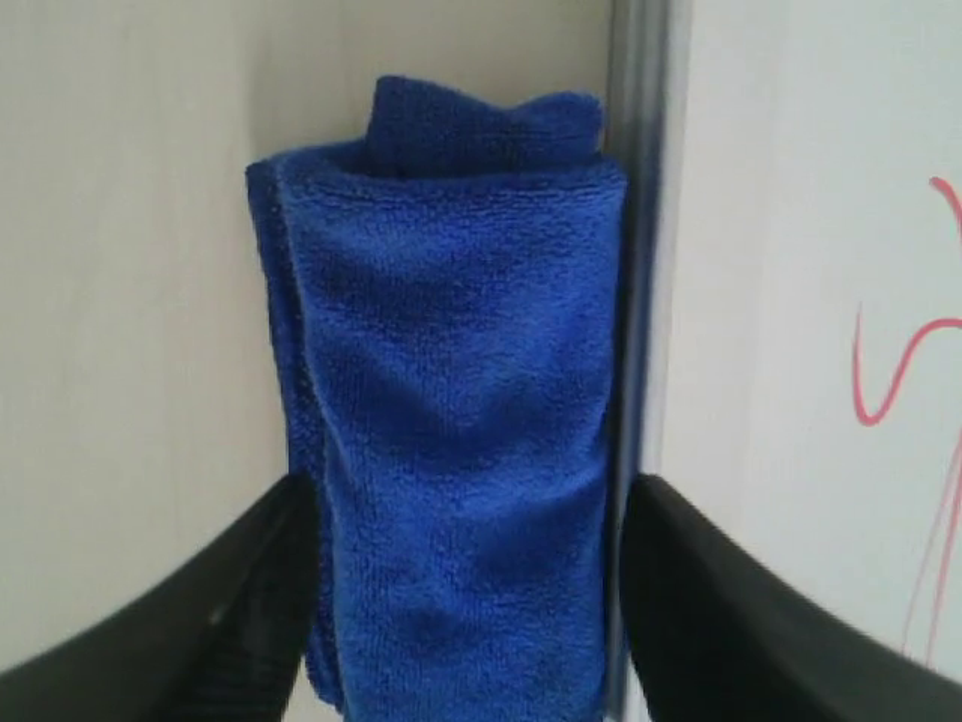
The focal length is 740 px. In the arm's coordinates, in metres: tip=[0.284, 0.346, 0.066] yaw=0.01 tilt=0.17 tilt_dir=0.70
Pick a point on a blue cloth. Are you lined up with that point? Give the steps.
Blue cloth: at (439, 248)
Where the gripper would land: (454, 451)
Error right in the picture ≈ -0.004 m
Error up in the picture ≈ 0.041 m
Picture right, in the arm's axes = (cos(yaw), sin(yaw)) = (cos(0.01), sin(0.01)) = (1.000, 0.010)
Picture up, in the arm's axes = (-sin(yaw), cos(yaw)) = (-0.010, 1.000)
Move = error right × picture right + error up × picture up = -0.004 × (1.000, 0.010) + 0.041 × (-0.010, 1.000) = (-0.004, 0.041) m
New position = tip + move = (0.284, 0.346) + (-0.004, 0.041) = (0.280, 0.387) m
Length of the move = √((-0.004)² + 0.041²) = 0.041 m
Lined up (within 0.02 m)? 0.041 ≥ 0.02, so no
